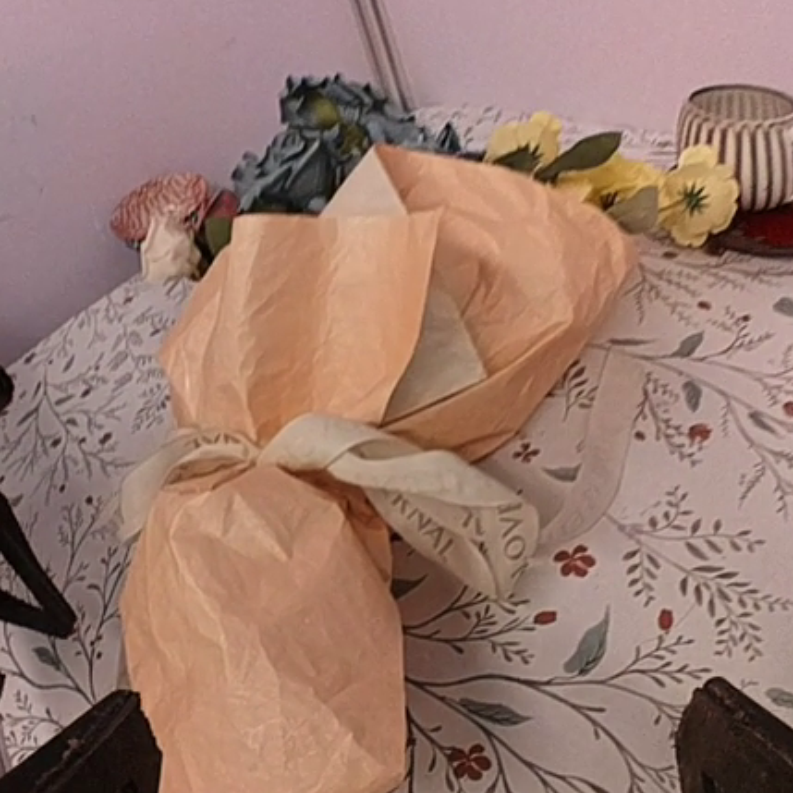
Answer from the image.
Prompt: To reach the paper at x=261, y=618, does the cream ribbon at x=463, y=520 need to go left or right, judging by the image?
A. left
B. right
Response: A. left

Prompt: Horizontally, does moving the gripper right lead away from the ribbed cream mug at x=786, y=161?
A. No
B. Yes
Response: A. No

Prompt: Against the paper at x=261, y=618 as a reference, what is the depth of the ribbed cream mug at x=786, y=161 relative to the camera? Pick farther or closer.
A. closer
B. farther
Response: B. farther

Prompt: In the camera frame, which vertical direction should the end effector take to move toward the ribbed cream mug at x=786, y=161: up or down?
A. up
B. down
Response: A. up

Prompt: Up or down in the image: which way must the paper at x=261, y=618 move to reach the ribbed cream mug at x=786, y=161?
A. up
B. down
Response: A. up

